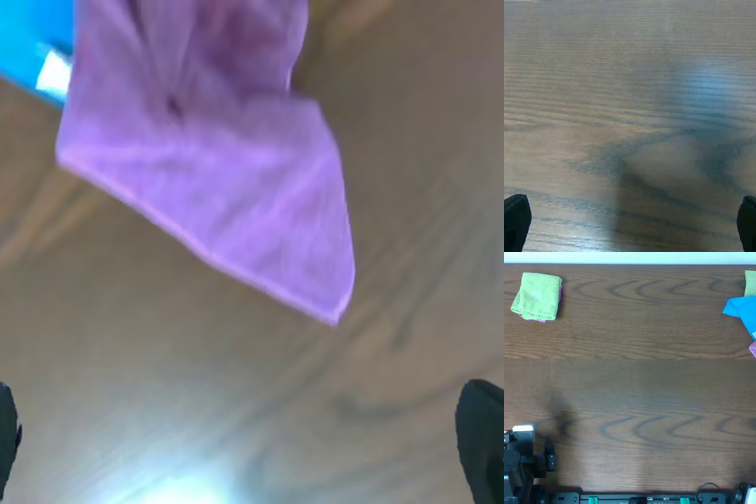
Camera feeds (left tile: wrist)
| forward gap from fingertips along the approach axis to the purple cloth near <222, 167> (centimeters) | 19.7 |
